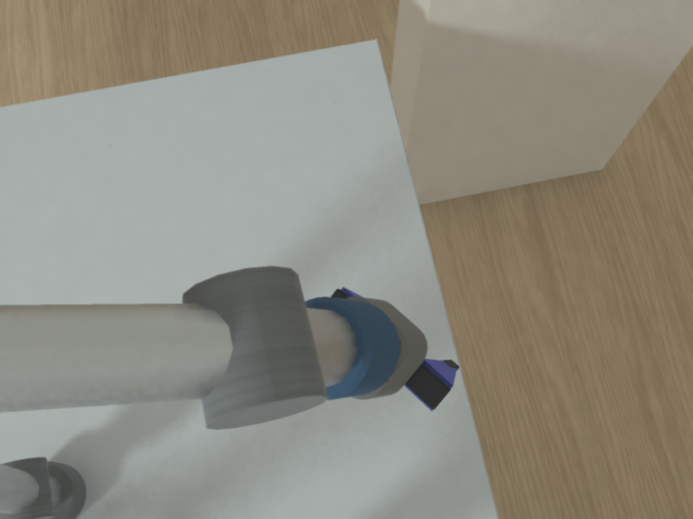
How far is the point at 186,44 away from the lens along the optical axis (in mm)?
1927

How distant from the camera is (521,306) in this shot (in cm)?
173.2

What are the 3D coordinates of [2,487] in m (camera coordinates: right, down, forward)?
(-0.283, 0.188, 0.670)

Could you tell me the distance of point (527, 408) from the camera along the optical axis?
1.665 meters

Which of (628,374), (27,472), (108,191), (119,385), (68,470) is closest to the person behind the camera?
(119,385)

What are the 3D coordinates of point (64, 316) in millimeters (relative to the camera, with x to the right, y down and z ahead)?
(-105, 21, 304)

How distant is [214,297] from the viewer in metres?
0.335

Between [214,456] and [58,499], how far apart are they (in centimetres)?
16.4

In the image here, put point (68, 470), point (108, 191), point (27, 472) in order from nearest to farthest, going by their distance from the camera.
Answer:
point (27, 472)
point (68, 470)
point (108, 191)

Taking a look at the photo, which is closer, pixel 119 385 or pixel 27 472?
pixel 119 385

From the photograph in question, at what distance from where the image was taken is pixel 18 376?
289mm

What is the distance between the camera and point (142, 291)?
950mm

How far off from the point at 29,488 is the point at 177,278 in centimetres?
29.5

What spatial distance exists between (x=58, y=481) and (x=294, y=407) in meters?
0.594

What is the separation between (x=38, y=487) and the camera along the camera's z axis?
77.5cm

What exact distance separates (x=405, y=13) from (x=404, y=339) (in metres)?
0.913

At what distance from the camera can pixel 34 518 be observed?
2.497ft

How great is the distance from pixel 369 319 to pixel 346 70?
2.225 ft

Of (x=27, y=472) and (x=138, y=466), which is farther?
(x=138, y=466)

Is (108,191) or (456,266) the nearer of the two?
(108,191)

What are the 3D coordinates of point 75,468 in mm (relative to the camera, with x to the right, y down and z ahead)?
(-296, 228, 888)

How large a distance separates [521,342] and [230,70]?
94.0cm

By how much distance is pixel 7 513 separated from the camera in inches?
29.17
